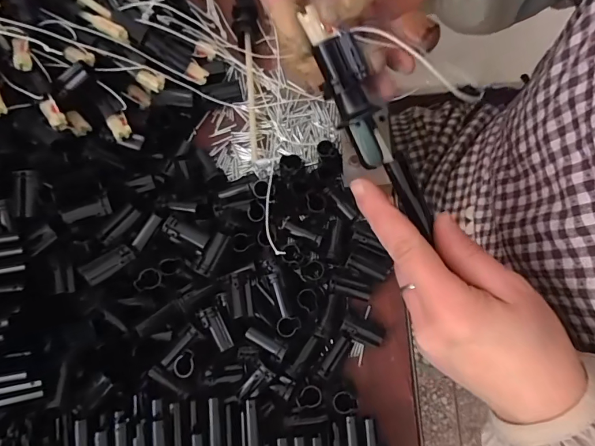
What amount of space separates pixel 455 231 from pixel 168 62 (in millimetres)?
282

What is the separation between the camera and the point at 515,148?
0.286 meters

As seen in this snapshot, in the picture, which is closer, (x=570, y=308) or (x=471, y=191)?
(x=570, y=308)

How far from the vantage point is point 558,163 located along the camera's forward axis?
0.233 meters

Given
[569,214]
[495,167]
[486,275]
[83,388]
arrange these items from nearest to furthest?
[486,275]
[569,214]
[83,388]
[495,167]

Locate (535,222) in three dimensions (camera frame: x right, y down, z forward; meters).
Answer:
(0.155, 0.000, 0.256)

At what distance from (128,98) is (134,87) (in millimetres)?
11

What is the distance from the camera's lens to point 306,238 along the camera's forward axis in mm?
344

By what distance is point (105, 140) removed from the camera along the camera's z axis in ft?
1.165

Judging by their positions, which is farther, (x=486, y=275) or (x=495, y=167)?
(x=495, y=167)

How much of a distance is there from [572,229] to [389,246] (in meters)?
0.110

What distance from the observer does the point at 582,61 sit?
215mm

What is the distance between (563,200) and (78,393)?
1.108 feet

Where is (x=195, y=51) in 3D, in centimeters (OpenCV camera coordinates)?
(-9.3, -15.7, 38.1)

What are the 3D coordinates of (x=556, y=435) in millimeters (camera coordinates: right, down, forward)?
(126, 103, 191)

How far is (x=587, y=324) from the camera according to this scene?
23.0 centimetres

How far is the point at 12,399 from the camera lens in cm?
27.3

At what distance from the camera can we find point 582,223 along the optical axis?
0.215 meters

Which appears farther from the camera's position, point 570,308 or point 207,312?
point 207,312

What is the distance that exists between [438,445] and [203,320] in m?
0.925

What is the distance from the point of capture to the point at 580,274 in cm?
22.6

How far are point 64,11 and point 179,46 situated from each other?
0.289 ft

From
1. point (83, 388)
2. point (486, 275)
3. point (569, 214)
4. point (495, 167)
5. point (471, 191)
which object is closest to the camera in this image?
point (486, 275)
